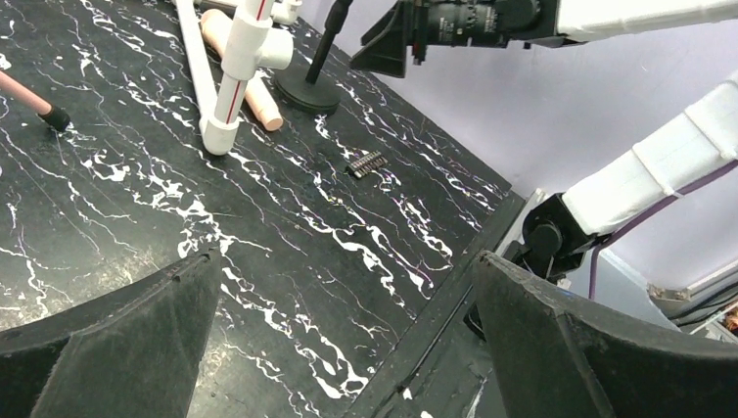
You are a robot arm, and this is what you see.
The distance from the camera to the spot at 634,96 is 64 cm.
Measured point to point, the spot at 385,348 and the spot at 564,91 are 51 cm apart.
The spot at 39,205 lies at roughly 36 cm from the camera.
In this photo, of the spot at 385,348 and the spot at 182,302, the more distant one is the spot at 385,348.
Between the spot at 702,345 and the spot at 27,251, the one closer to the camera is the spot at 702,345.
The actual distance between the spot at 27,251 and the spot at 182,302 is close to 31 cm.
